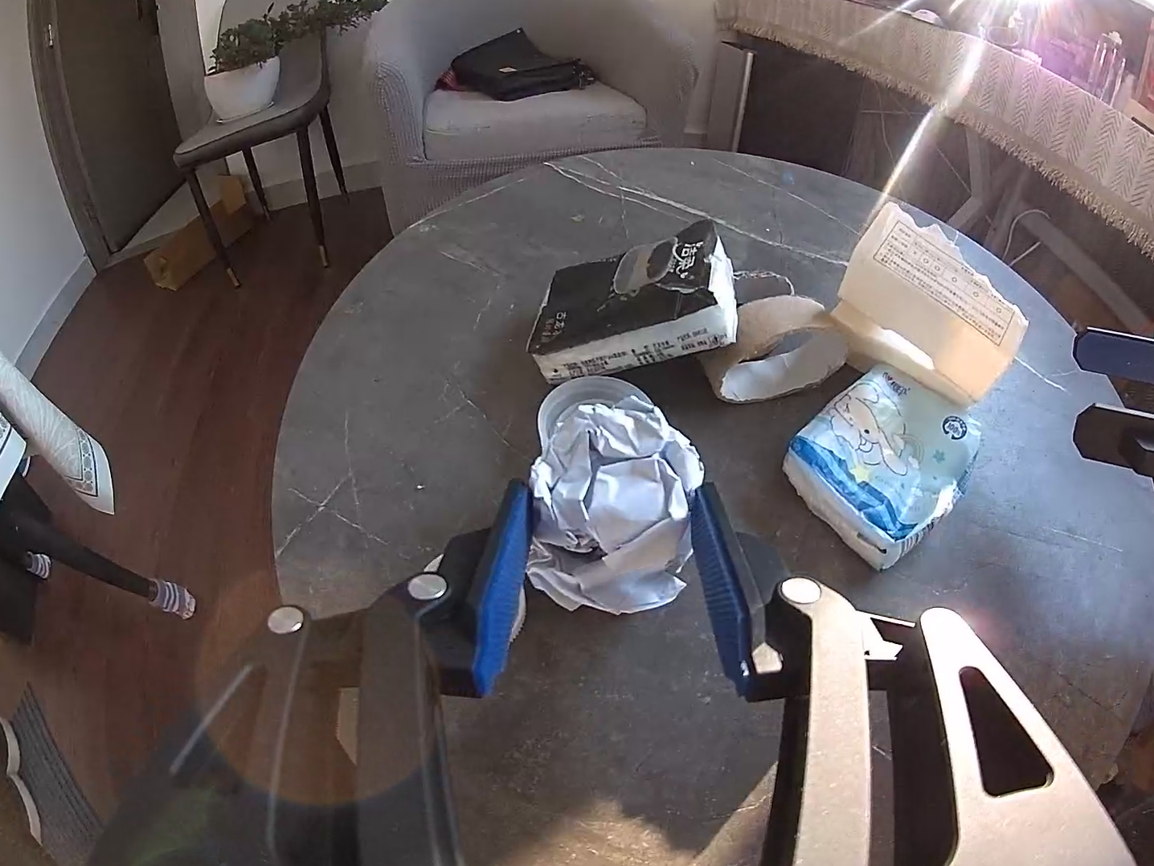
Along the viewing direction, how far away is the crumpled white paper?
11.3 cm
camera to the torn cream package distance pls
15.6 cm
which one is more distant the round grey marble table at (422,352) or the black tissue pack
The round grey marble table
